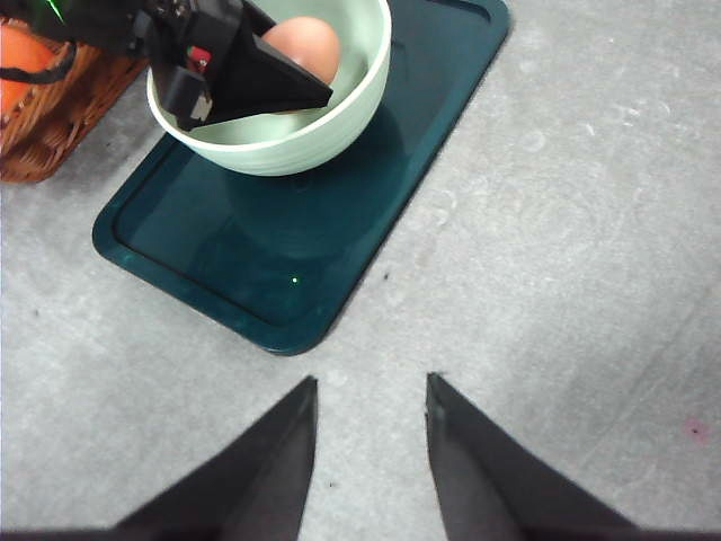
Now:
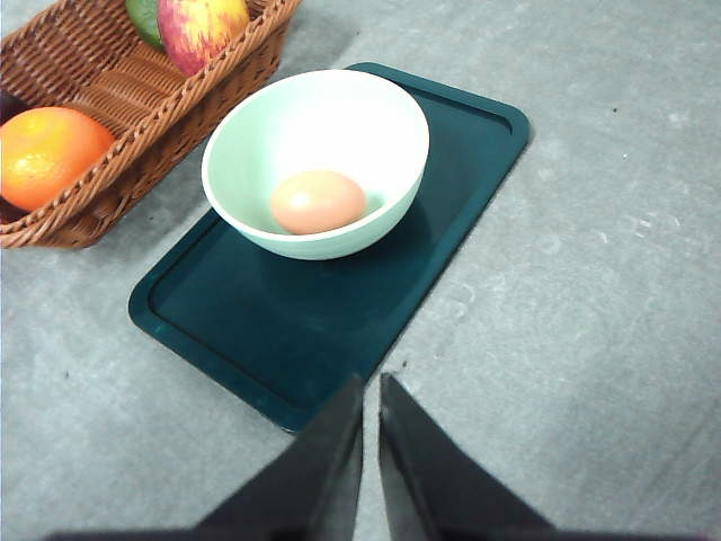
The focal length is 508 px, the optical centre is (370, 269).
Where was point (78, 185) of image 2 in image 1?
[18, 108]
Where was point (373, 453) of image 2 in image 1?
[359, 366]
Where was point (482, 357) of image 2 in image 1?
[466, 263]
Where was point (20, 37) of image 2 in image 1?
out of view
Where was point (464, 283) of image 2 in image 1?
[445, 189]
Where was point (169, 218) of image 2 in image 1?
[126, 143]
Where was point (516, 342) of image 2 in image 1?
[501, 245]
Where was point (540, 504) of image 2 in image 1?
[529, 402]
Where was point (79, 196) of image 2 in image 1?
[21, 120]
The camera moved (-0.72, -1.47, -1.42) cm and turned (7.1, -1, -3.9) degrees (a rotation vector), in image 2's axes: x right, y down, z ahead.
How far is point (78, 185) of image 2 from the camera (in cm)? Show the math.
Same point in image 1: (18, 108)
Lens distortion: small
Without the rotation = (18, 108) rotated by (-7.1, 1, 3.9) degrees = (51, 154)
Disparity in y = 154 - 185 = -31 px
Pixels from centre = 154 - 269 = -115 px
Depth = (focal length * move down - pixels from centre * move ahead) / disparity = (508 * (-1.47) - (-115) * (-1.42)) / (-31) = (-746.76 - 163.3) / (-31) = -910.06 / (-31) = 29.4 cm
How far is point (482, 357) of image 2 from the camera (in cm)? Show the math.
Same point in image 1: (466, 263)
Lens distortion: small
Without the rotation = (466, 263) rotated by (-7.1, 1, 3.9) degrees = (474, 333)
Disparity in y = 333 - 357 = -24 px
Pixels from centre = 333 - 269 = 64 px
Depth = (focal length * move down - pixels from centre * move ahead) / disparity = (508 * (-1.47) - 64 * (-1.42)) / (-24) = (-746.76 - (-90.88)) / (-24) = -655.88 / (-24) = 27.3 cm
